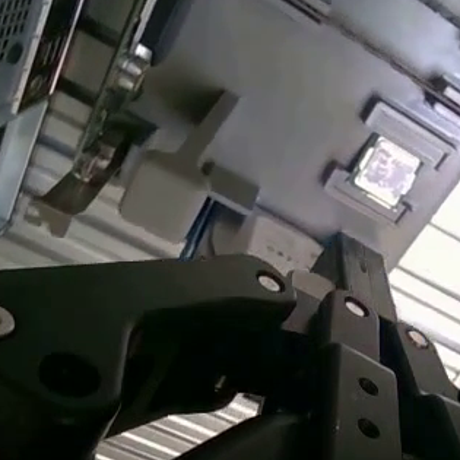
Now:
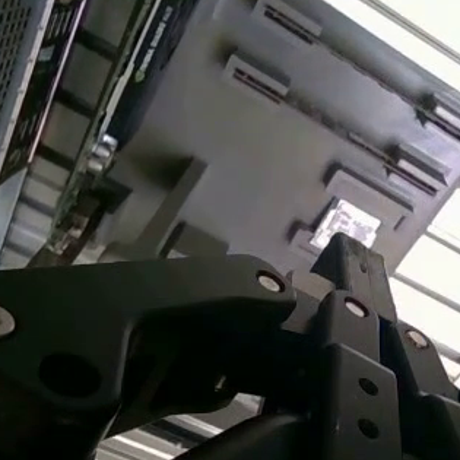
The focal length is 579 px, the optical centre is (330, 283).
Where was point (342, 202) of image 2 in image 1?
[381, 139]
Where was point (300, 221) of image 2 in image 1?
[335, 161]
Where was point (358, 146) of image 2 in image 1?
[401, 74]
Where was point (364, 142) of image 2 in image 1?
[408, 69]
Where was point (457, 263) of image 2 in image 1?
out of view
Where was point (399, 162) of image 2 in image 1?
[445, 91]
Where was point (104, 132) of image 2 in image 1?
[137, 42]
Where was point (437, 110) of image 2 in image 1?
out of view
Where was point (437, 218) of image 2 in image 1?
out of view
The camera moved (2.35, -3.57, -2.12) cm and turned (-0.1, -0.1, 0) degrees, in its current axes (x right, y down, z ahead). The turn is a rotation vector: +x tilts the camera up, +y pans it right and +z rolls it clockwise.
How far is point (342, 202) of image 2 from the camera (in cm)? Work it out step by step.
In image 1: (381, 139)
Lens distortion: small
Without the rotation = (381, 139) rotated by (0.1, 0.1, 0) degrees = (382, 138)
Parallax in y = 138 - 202 = -64 px
Pixels from centre = 138 - 283 = -145 px
Depth = (focal length * move down - pixels from centre * move ahead) / parallax = (579 * (-3.57) - (-145) * (-2.12)) / (-64) = (-2067.03 - 307.4) / (-64) = -2374.43 / (-64) = 37.1 cm
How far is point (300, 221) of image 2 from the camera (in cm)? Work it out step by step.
In image 1: (335, 161)
Lens distortion: small
Without the rotation = (335, 161) rotated by (0.1, 0.1, 0) degrees = (336, 160)
Parallax in y = 160 - 221 = -61 px
Pixels from centre = 160 - 283 = -123 px
Depth = (focal length * move down - pixels from centre * move ahead) / parallax = (579 * (-3.57) - (-123) * (-2.12)) / (-61) = (-2067.03 - 260.76) / (-61) = -2327.79 / (-61) = 38.2 cm
